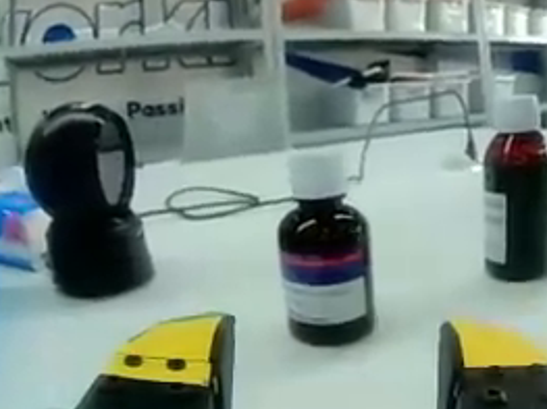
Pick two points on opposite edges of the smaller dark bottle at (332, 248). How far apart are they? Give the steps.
True size ~ 4.2 cm
Edges: (279, 253), (368, 245)
Size in pixels = sqrt((368 - 279)**2 + (253 - 245)**2) = 89 px
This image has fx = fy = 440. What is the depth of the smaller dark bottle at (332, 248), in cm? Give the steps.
Distance = focal length * true size / size in pixels = 440 * 4.2 / 89 = 20.8 cm
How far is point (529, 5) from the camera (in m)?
2.180
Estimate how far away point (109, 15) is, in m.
1.531
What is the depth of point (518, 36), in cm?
196.6
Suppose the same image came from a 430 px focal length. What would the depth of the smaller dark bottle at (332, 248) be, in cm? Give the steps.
Distance = focal length * true size / size in pixels = 430 * 4.2 / 89 = 20.3 cm
